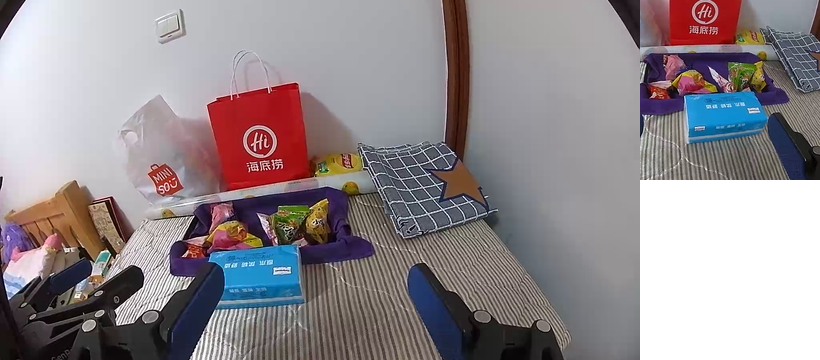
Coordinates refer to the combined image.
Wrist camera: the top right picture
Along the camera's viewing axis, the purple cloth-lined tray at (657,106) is 35.3 centimeters out.
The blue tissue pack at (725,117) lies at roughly 30.3 centimeters from the camera.
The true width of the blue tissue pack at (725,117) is 9.3 centimeters.
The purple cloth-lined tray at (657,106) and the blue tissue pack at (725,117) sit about 14.7 centimeters from each other.
